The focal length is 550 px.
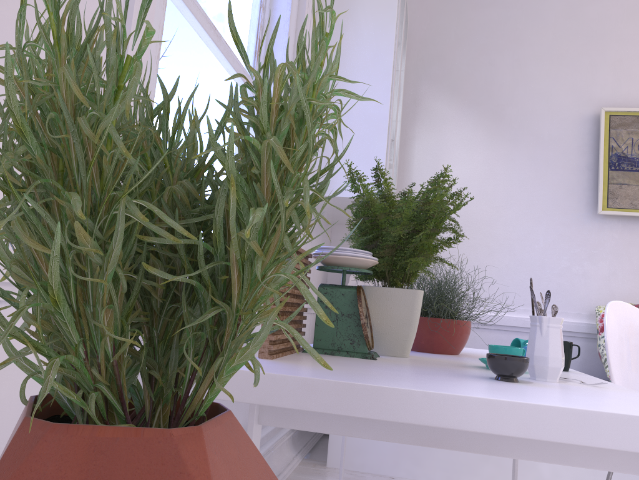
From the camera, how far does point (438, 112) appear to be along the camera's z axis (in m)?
3.46

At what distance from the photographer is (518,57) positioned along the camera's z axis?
342cm

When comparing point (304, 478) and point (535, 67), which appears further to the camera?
point (535, 67)

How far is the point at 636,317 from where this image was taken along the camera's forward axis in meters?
1.96

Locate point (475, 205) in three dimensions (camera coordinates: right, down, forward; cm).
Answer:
(94, -21, 334)

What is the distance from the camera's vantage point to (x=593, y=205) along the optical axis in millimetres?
3220

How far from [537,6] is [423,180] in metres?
1.29

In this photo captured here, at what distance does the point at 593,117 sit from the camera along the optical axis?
10.8ft

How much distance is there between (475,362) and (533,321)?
0.35 metres

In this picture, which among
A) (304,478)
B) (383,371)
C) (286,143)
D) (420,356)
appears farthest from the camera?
(304,478)

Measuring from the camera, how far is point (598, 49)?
334cm

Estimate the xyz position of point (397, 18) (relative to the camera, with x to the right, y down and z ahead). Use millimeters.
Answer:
(366, -1041, 2604)

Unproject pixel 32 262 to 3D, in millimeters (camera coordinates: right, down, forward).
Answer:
(-134, 10, 258)

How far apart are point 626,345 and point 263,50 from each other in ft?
5.88

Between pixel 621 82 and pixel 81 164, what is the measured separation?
3721 millimetres

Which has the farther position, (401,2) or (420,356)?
(401,2)

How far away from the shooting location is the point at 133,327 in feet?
0.91

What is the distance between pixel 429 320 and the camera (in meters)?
1.67

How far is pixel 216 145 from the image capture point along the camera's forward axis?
23cm

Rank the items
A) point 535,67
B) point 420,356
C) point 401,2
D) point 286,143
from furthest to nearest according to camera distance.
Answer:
1. point 535,67
2. point 401,2
3. point 420,356
4. point 286,143

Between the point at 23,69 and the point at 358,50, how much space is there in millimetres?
2557

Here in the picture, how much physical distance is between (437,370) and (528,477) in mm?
1628

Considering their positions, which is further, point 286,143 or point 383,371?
point 383,371
